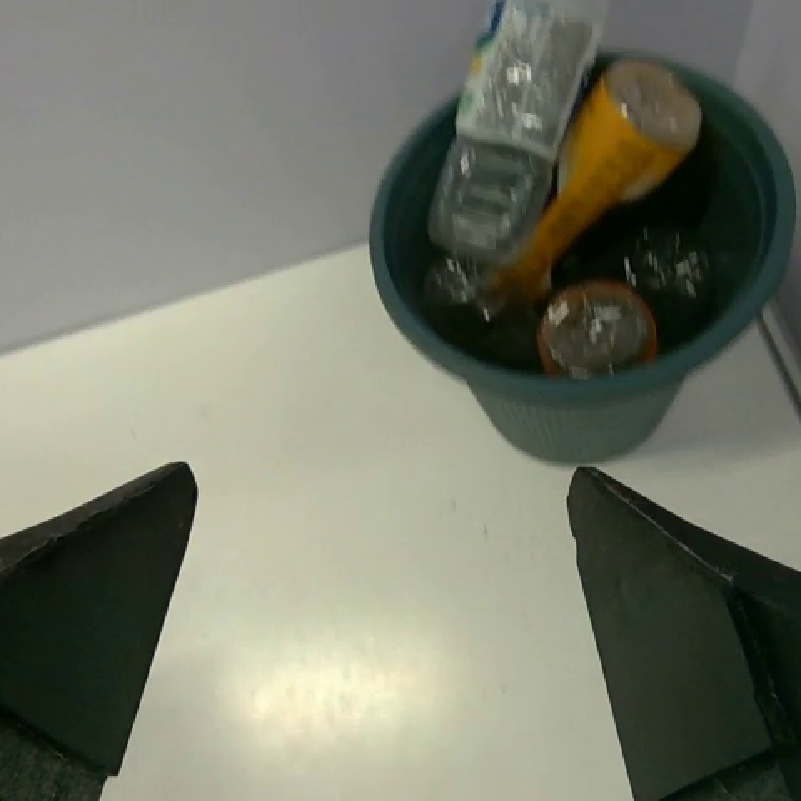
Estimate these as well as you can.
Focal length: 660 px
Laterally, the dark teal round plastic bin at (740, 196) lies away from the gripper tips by 19.9 cm to the right.
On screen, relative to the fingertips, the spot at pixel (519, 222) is higher.
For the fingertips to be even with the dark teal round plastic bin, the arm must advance 25.0 cm.
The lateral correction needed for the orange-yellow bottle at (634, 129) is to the right.
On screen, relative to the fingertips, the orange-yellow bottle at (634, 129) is higher.
